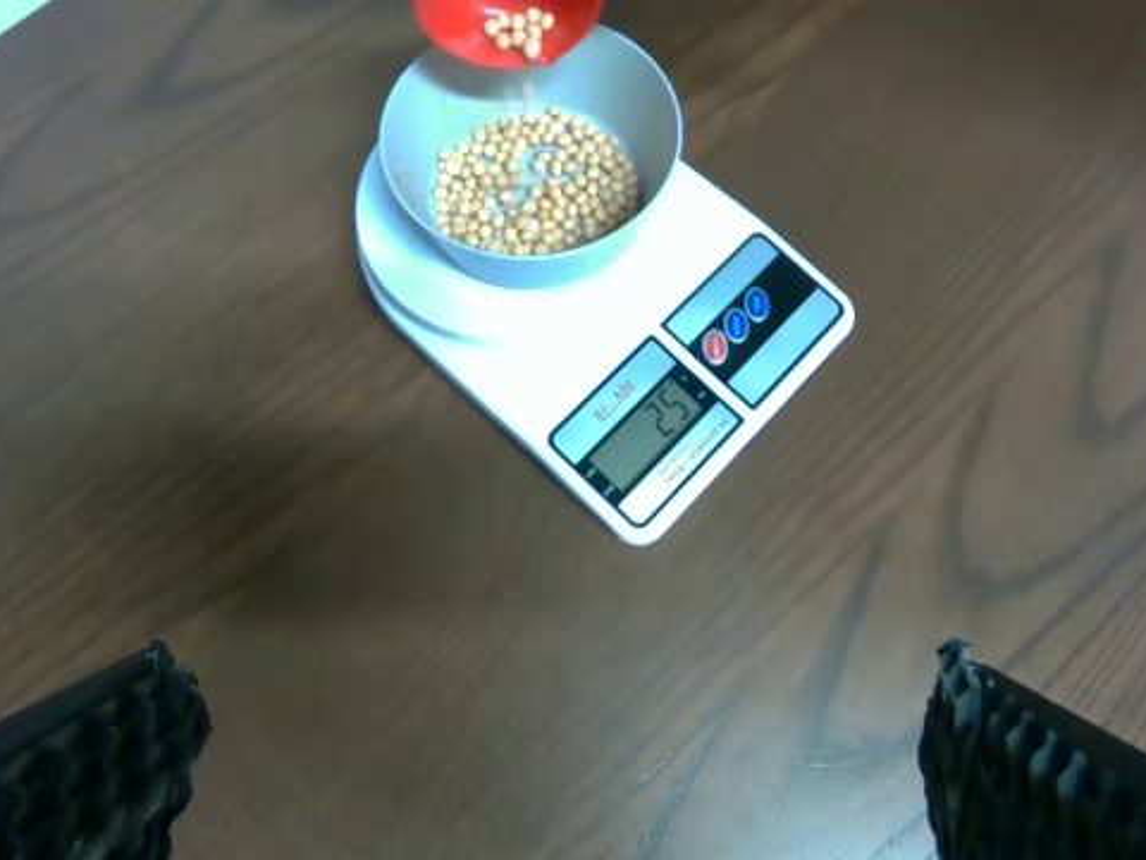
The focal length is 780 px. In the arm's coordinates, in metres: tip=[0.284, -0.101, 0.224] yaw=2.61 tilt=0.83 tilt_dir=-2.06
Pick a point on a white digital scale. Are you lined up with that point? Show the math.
White digital scale: pixel (633, 369)
Where the gripper would land, going straight down: (583, 723)
Gap right in the image ~ 0.022 m
Gap up in the image ~ 0.145 m
Image right, in the arm's axes = (cos(yaw), sin(yaw)) = (cos(2.61), sin(2.61)) = (-0.862, 0.507)
Image up, in the arm's axes = (-sin(yaw), cos(yaw)) = (-0.507, -0.862)
Move = gap right * image right + gap up * image up = 0.022 * (-0.862, 0.507) + 0.145 * (-0.507, -0.862) = (-0.092, -0.114) m
Target = tip + move = (0.284, -0.101) + (-0.092, -0.114) = (0.192, -0.215) m
Length of the move = sqrt((-0.092)**2 + (-0.114)**2) = 0.146 m
Lined up (within 0.02 m)? 0.146 >= 0.02, so no
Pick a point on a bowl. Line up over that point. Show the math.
Bowl: pixel (605, 82)
Where the gripper would land, going straight down: (583, 723)
Gap right in the image ~ 0.009 m
Gap up in the image ~ 0.264 m
Image right, in the arm's axes = (cos(yaw), sin(yaw)) = (cos(2.61), sin(2.61)) = (-0.862, 0.507)
Image up, in the arm's axes = (-sin(yaw), cos(yaw)) = (-0.507, -0.862)
Move = gap right * image right + gap up * image up = 0.009 * (-0.862, 0.507) + 0.264 * (-0.507, -0.862) = (-0.142, -0.223) m
Target = tip + move = (0.284, -0.101) + (-0.142, -0.223) = (0.142, -0.324) m
Length of the move = sqrt((-0.142)**2 + (-0.223)**2) = 0.264 m
Lined up already (within 0.02 m)? 0.264 >= 0.02, so no
